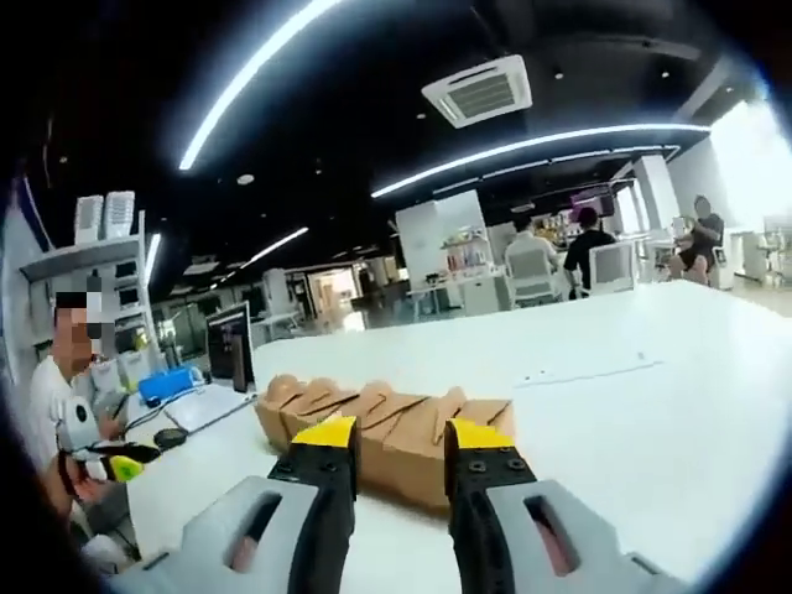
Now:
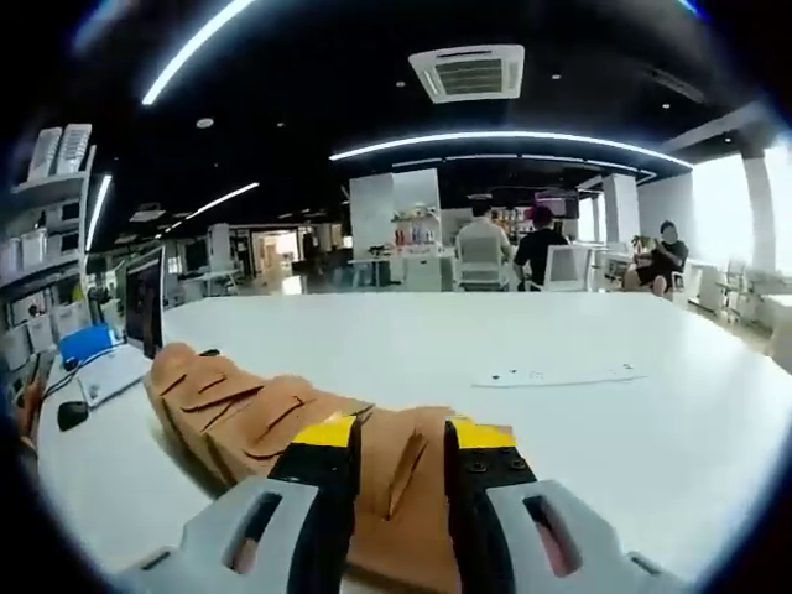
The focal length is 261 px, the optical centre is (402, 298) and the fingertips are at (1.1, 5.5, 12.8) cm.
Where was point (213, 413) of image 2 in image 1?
[323, 415]
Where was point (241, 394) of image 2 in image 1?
[344, 400]
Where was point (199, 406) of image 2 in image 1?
[311, 411]
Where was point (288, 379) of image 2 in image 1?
[377, 383]
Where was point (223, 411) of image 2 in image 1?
[333, 410]
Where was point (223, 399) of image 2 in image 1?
[330, 404]
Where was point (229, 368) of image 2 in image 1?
[332, 385]
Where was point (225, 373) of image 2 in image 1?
[330, 389]
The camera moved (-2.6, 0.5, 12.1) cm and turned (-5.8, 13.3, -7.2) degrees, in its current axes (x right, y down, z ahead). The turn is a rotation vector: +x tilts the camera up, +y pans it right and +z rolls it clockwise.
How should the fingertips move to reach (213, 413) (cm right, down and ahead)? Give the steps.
Same point in image 1: (323, 415)
Lens distortion: too large to triangulate
Estimated depth ≈ 15.0 cm
Right of the camera ≈ -14.8 cm
Down from the camera ≈ 9.0 cm
Offset = (right, down, depth) - fingertips = (-14.8, 9.0, 15.0) - (1.1, 5.5, 12.8) = (-15.9, 3.5, 2.2) cm
Would closing now pinch that exact spot? no
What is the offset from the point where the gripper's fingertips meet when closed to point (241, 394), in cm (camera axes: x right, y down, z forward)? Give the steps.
Same point in image 1: (344, 400)
Lens distortion: too large to triangulate
Estimated depth ≈ 18.0 cm
Right of the camera ≈ -13.6 cm
Down from the camera ≈ 8.1 cm
Offset = (right, down, depth) - fingertips = (-13.6, 8.1, 18.0) - (1.1, 5.5, 12.8) = (-14.7, 2.6, 5.2) cm
Would closing now pinch that exact spot? no
